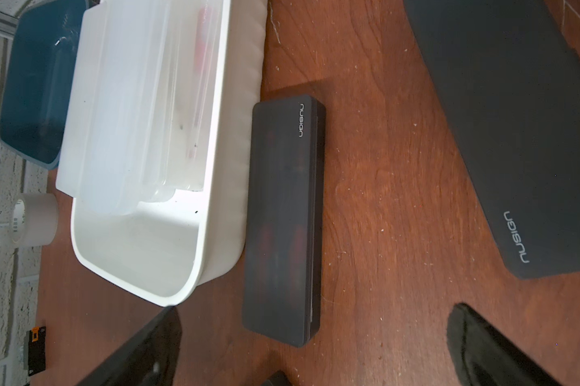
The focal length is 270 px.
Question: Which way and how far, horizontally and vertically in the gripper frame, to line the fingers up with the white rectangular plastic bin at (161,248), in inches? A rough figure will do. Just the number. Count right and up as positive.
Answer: [-7, -6]

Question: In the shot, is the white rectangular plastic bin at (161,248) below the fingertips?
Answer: no

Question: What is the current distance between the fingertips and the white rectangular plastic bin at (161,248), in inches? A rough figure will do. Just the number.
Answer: 12

